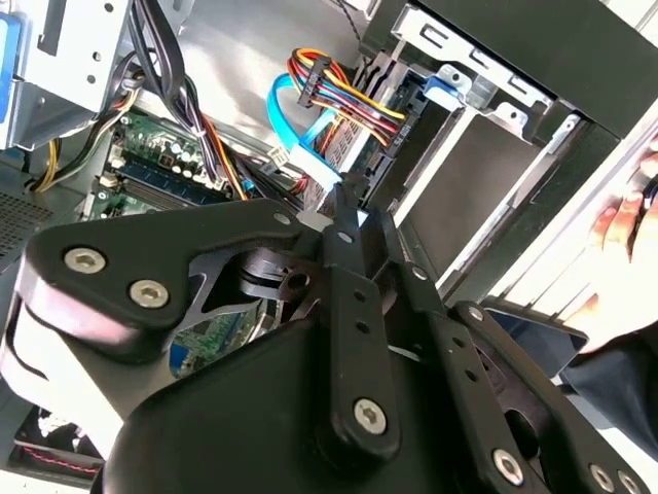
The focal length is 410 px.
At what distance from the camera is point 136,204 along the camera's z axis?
1.176 ft

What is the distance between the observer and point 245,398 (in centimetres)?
6.5

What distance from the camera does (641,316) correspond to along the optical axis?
47.3 cm

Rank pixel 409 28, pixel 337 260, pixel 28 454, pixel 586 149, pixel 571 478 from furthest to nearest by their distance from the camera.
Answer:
pixel 28 454, pixel 586 149, pixel 409 28, pixel 337 260, pixel 571 478

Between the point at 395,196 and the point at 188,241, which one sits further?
the point at 395,196

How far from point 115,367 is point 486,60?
17.7 centimetres

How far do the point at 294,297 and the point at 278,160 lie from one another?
0.214 metres

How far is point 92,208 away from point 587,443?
387mm

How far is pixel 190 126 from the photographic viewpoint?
27.6 centimetres

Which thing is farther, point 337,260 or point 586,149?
point 586,149

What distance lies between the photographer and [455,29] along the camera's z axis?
6.52 inches

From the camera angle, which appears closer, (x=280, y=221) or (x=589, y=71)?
(x=280, y=221)

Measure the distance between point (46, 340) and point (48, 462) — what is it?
1.072 ft

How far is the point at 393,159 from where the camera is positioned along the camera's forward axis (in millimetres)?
210

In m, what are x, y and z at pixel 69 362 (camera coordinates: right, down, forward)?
(-0.043, 0.020, 0.067)

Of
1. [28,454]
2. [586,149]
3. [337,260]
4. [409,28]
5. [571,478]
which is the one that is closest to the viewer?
[571,478]

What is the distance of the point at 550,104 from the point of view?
0.605 ft

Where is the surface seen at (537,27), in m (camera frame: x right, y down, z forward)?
(0.085, -0.088, 0.163)

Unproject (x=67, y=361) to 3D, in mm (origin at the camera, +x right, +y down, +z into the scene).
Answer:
(-43, 19, 67)

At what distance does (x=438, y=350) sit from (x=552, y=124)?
150 millimetres

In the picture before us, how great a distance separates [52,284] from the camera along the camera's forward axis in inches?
2.49

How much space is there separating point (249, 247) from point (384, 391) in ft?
0.160

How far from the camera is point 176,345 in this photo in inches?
17.43
